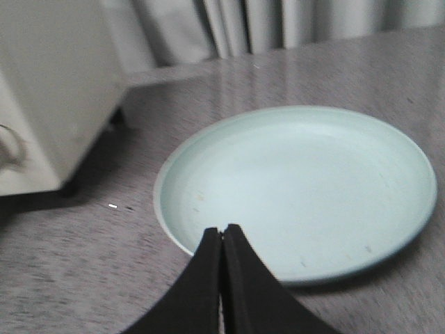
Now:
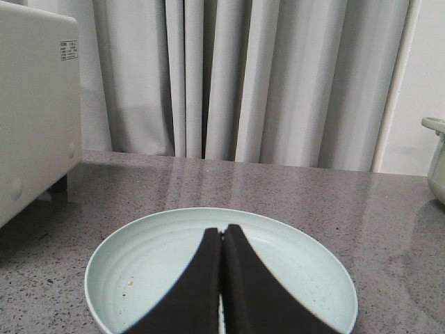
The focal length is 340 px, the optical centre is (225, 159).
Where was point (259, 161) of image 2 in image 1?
[313, 40]
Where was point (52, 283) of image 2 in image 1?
[131, 209]
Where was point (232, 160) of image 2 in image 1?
[282, 46]
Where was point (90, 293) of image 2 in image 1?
[164, 215]
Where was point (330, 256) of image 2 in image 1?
[403, 137]
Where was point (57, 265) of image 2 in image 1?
[131, 192]
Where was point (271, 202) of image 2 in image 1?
[331, 86]
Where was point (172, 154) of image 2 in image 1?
[217, 57]
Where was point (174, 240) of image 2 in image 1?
[232, 150]
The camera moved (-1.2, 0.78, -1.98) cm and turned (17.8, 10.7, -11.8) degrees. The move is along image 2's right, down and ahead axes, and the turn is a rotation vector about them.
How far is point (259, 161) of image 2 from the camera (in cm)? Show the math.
Match in image 1: (313, 40)
Lens distortion: small
Corrected for the turn = (313, 40) rotated by (-17.8, -10.7, 11.8) degrees = (255, 164)
Shift in x = 255 - 259 = -4 px, too small to triangulate
Depth by eye ≈ 67.5 cm
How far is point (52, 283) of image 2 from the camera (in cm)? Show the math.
Match in image 1: (131, 209)
Lens distortion: small
Corrected for the turn = (131, 209) rotated by (-17.8, -10.7, 11.8) degrees = (23, 302)
Shift in x = 23 - 52 = -29 px
Pixels from centre = 23 - 225 = -202 px
Depth = (focal length × move right - pixels from centre × move ahead) / shift = (340 × (-1.2) - (-202) × (-1.98)) / (-29) = (-408 - 399.96) / (-29) = -807.96 / (-29) = 27.9 cm
